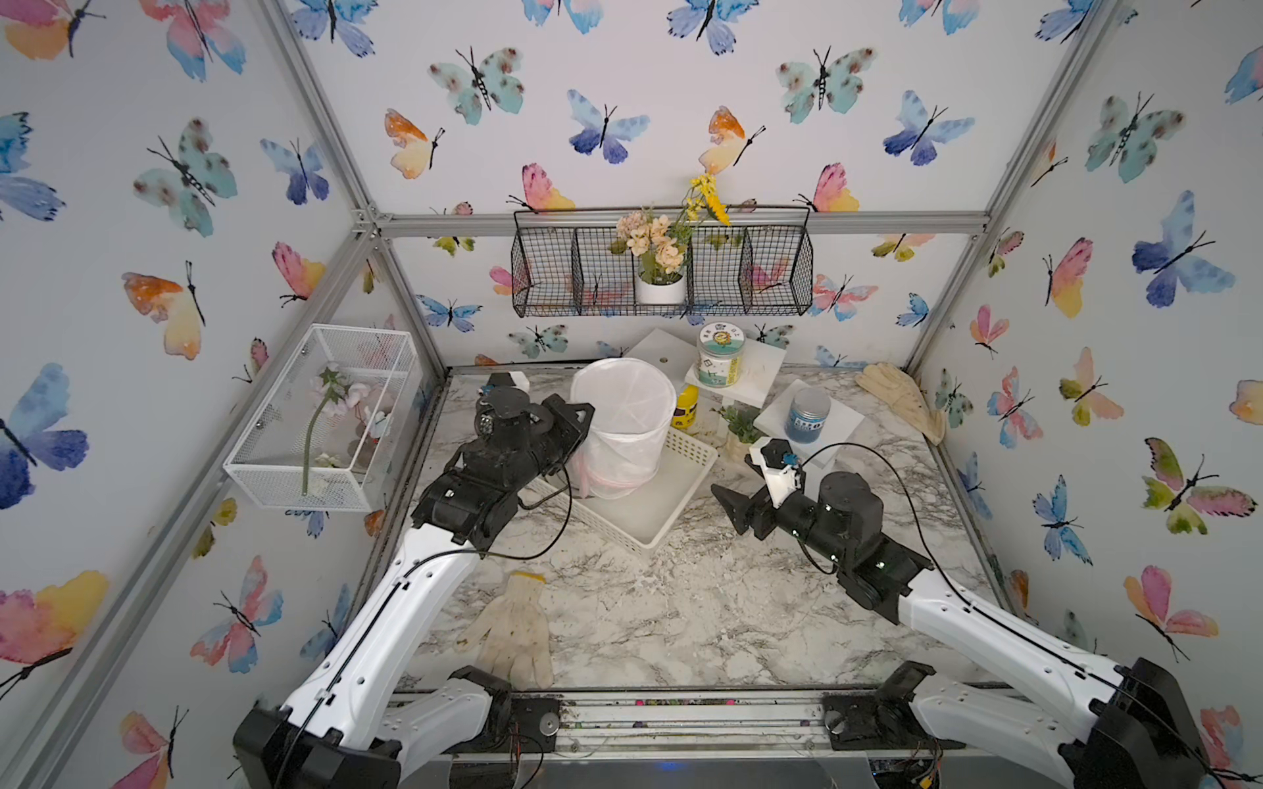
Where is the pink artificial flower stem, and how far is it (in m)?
(335, 392), 0.762 m
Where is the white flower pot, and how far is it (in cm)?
(674, 292), 92.9 cm
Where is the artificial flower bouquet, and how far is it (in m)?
(660, 245), 0.824 m
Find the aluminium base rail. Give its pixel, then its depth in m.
(721, 725), 0.764 m
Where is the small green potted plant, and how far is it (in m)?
(741, 420), 1.007 m
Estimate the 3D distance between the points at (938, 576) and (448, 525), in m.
0.531
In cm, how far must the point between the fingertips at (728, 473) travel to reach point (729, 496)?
7.1
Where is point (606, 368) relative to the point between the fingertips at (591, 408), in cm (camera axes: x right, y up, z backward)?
1.8, 6.4, -5.4
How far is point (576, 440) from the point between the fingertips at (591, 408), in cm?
10.4
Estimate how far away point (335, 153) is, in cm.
83.9
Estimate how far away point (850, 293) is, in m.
1.119
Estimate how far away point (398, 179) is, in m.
0.904
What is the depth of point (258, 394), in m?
0.651
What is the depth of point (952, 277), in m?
1.057
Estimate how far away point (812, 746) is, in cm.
73.7
